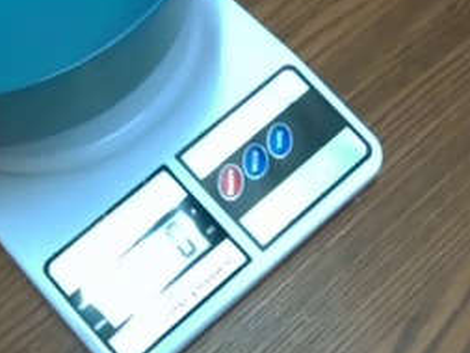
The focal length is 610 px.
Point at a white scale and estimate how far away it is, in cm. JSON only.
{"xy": [149, 209], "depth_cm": 25.4}
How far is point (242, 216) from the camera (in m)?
0.26
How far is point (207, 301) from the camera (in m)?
0.25
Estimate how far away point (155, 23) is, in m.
0.19
